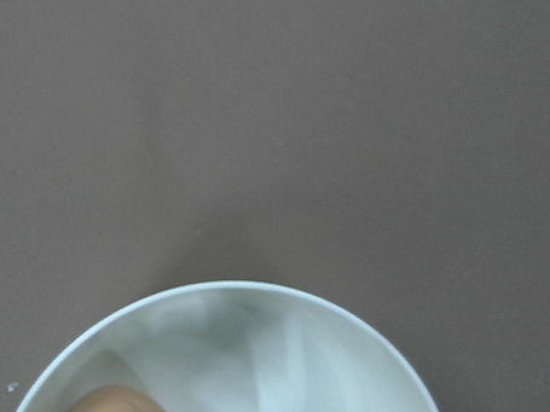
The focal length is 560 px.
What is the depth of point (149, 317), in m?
0.182
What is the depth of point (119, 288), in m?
0.188
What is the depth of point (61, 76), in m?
0.187
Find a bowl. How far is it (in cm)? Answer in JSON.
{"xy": [261, 370], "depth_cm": 18.7}
